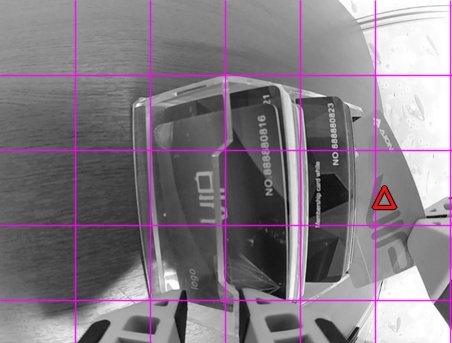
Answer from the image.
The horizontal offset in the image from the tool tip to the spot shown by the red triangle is 0.085 meters right.
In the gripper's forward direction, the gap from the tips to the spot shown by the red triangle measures 0.024 meters.
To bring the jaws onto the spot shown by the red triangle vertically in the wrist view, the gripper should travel 0.030 meters up.
